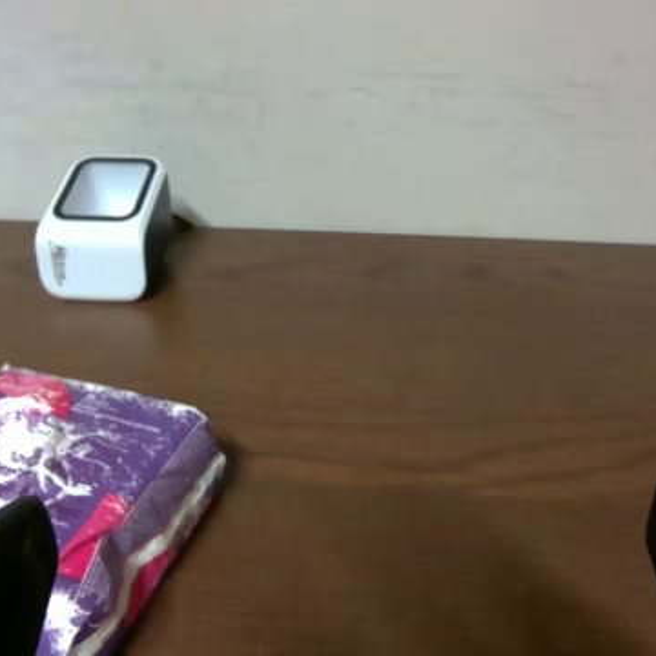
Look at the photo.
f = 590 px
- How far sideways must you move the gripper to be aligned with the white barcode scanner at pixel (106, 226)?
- Left 18.3 cm.
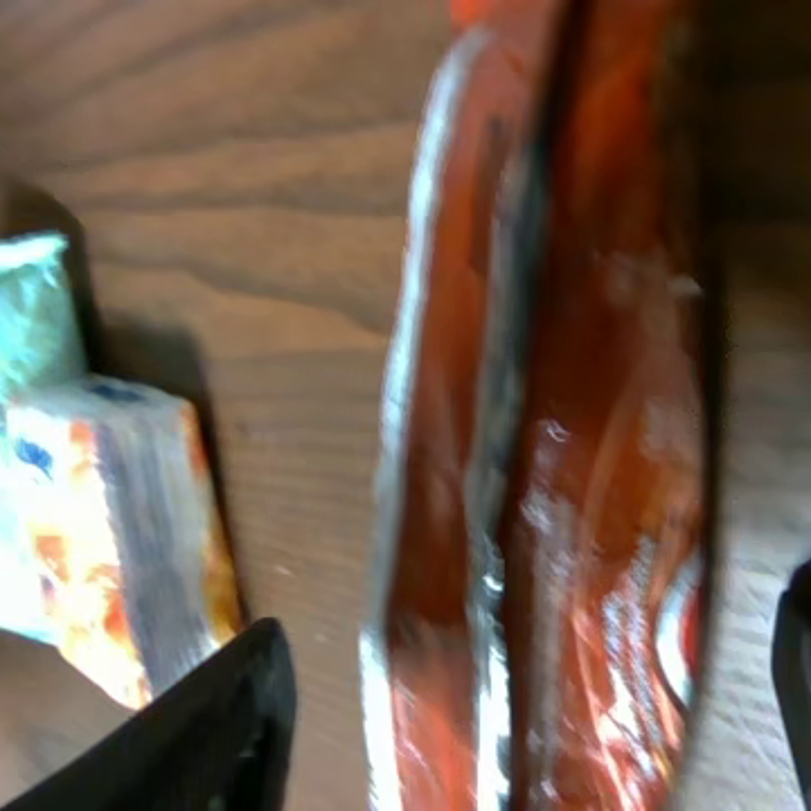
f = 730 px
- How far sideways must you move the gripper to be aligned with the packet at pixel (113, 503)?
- Left 8.7 cm.
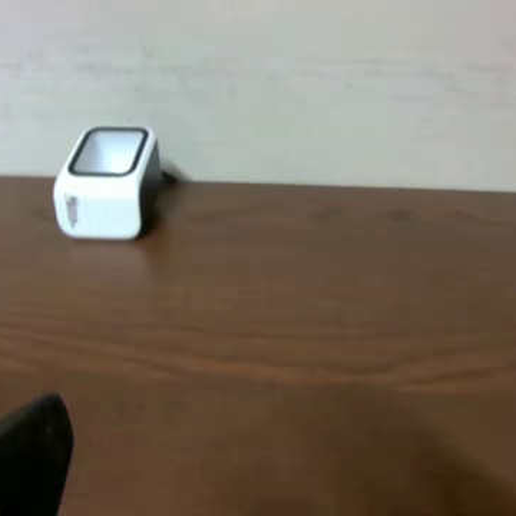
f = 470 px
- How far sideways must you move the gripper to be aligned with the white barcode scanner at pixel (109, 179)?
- Left 18.3 cm.
